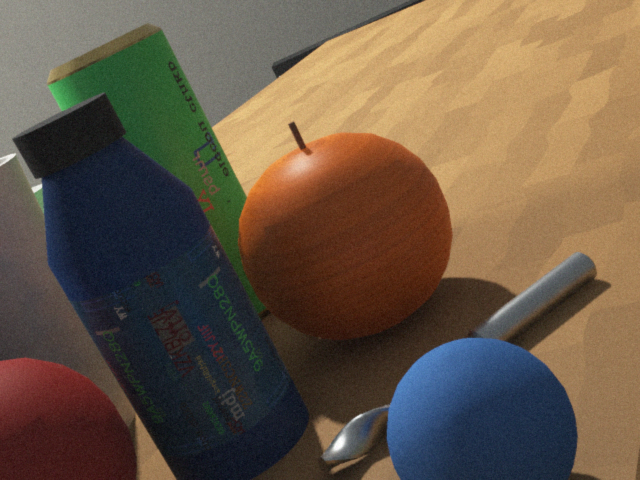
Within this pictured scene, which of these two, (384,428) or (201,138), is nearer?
(384,428)

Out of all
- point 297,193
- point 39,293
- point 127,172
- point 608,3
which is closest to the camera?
point 127,172

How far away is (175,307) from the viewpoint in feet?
0.839

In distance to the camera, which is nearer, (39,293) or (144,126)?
(39,293)

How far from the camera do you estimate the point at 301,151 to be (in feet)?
1.025

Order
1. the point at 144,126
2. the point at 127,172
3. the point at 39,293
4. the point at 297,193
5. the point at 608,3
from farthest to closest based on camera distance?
the point at 608,3
the point at 144,126
the point at 39,293
the point at 297,193
the point at 127,172

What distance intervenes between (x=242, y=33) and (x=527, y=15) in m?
3.328

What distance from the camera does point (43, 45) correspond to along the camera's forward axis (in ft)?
11.394

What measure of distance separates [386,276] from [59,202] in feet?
0.350

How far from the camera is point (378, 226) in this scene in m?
0.289

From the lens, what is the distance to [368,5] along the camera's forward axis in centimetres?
438.5

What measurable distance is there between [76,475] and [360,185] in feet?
0.411

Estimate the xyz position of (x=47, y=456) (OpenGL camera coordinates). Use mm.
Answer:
(-72, -57, -234)

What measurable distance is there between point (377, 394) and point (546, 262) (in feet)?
0.270

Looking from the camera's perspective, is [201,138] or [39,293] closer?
[39,293]

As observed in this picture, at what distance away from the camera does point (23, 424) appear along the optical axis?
0.235 m

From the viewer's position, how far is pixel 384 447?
0.256 m

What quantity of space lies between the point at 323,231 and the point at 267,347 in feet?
0.137

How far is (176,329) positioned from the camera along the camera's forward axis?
0.257 meters

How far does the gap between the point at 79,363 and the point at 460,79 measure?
416mm

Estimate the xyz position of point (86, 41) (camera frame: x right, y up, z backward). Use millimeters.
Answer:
(-941, 800, -3571)

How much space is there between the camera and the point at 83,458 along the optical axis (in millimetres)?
240

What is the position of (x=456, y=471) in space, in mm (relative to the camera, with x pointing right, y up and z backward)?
(28, -48, -184)
